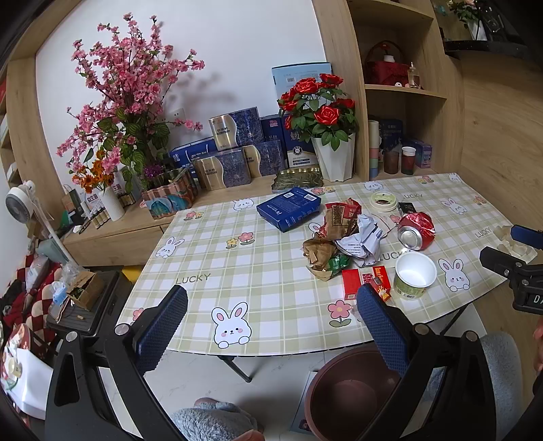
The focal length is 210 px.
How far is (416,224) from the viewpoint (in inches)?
16.62

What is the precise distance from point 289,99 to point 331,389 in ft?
3.205

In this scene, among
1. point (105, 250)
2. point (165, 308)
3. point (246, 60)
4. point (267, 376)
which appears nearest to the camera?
point (165, 308)

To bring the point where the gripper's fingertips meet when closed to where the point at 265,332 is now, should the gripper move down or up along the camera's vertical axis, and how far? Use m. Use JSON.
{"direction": "down", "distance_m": 0.152}

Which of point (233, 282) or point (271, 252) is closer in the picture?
point (233, 282)

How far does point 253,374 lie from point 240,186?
808 millimetres

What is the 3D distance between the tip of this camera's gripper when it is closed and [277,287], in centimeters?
29.4

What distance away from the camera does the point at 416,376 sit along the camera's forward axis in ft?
0.137

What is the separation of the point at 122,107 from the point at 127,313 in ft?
2.862

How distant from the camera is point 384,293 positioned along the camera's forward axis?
31.0 centimetres

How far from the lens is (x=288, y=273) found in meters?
0.434

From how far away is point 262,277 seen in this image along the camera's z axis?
43.7 cm

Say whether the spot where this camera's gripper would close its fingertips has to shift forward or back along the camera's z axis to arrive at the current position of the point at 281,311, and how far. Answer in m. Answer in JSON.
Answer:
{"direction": "forward", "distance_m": 0.231}

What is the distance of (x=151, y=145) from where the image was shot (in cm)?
98.1

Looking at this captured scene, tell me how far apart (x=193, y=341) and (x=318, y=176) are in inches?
30.45

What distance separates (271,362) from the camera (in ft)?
2.286

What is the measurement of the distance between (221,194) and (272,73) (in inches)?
25.44

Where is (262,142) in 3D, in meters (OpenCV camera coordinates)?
(-0.034, -0.366, 0.875)

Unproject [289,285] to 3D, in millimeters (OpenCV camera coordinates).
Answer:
(40, 121, 408)

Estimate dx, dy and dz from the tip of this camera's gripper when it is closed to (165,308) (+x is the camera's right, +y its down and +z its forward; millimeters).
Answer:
(-49, 4, -45)

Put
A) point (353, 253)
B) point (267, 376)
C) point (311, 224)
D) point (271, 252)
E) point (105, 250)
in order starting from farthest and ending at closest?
point (105, 250) > point (267, 376) > point (311, 224) > point (271, 252) > point (353, 253)

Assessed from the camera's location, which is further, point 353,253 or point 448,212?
point 448,212

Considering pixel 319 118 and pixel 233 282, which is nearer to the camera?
pixel 233 282

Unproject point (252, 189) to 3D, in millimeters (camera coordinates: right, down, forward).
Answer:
(-76, -153, 880)

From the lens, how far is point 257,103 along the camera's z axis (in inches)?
35.84

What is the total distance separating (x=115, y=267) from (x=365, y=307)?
1.445 m

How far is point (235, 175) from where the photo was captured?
92.1cm
